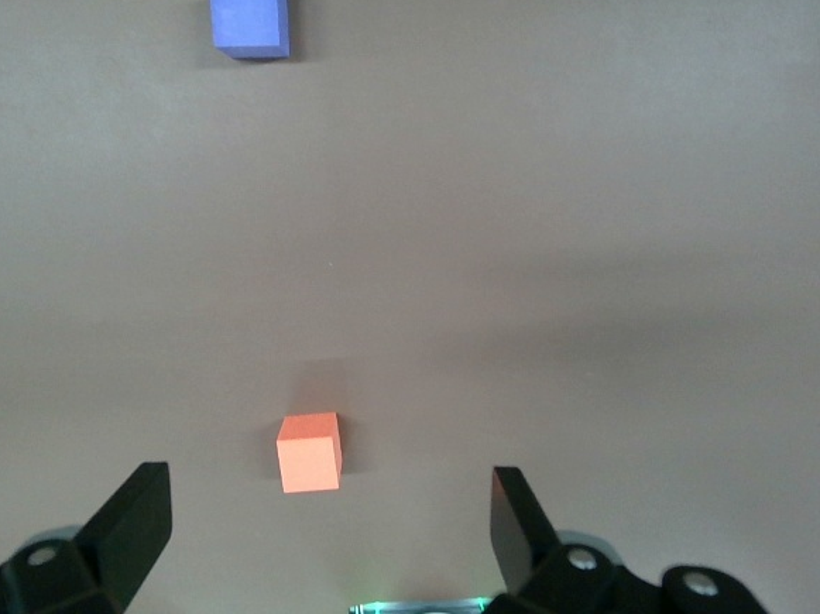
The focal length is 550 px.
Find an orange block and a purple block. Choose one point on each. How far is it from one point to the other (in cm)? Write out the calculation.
Orange block: at (309, 452), depth ≈ 58.2 cm
Purple block: at (249, 14), depth ≈ 47.9 cm
Difference in the image plane ≈ 42.0 cm
Depth difference = 58.2 − 47.9 = 10.3 cm
Distance = √(difference in the image plane² + depth difference²) = √(42.0² + 10.3²) = 43.2 cm
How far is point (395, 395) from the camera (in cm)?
62.9
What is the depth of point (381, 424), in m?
0.637
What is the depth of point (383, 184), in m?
0.573
